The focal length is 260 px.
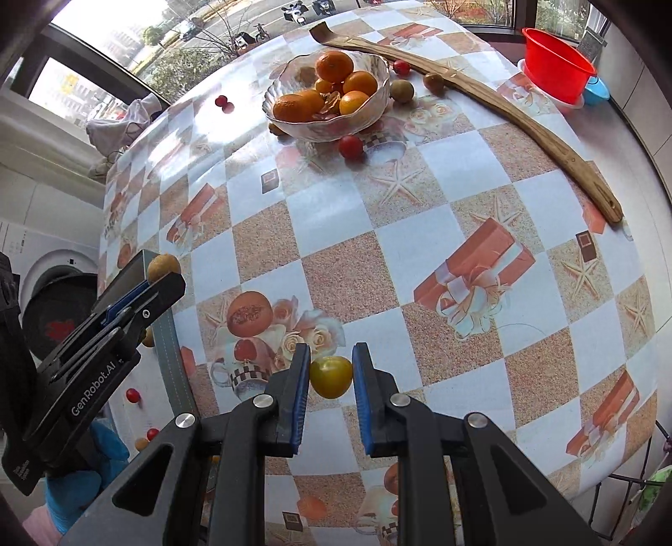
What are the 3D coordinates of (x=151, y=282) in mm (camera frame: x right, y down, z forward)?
(-125, -3, 150)

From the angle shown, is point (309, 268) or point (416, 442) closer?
point (416, 442)

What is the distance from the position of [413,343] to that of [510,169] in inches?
6.90

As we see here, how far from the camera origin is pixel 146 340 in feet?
0.809

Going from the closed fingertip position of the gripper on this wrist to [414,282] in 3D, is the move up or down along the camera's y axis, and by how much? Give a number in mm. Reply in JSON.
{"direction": "up", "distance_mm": 40}

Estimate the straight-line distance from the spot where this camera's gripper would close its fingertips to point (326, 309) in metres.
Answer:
0.080

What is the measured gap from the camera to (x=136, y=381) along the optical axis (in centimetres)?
27.7

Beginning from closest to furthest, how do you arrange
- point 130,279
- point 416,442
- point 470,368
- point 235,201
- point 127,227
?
point 416,442, point 470,368, point 235,201, point 130,279, point 127,227

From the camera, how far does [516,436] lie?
139 millimetres

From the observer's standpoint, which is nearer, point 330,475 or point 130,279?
point 330,475

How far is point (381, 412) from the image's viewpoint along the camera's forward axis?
7.4cm

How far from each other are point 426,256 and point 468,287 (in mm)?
40

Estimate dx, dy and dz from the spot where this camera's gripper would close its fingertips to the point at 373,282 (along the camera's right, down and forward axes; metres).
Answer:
(0.033, -0.040, 0.069)

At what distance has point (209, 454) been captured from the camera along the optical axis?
0.206ft

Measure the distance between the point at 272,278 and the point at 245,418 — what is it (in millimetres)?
169

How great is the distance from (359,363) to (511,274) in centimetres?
14.6

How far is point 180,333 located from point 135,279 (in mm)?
130

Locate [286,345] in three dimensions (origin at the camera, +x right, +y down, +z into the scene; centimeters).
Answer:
(-3.7, 5.0, 21.4)

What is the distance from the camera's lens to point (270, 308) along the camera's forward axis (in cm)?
22.4

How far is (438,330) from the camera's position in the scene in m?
0.177

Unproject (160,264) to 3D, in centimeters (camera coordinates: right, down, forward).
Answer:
(-11.5, -1.5, 14.9)

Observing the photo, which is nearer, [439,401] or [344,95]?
[439,401]

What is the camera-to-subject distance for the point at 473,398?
0.159 meters

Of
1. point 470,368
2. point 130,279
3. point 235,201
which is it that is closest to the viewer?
point 470,368

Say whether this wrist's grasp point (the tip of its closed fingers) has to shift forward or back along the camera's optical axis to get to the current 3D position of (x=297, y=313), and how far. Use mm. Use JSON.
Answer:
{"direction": "forward", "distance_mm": 85}

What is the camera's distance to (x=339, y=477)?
180 mm

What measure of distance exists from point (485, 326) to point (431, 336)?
43 millimetres
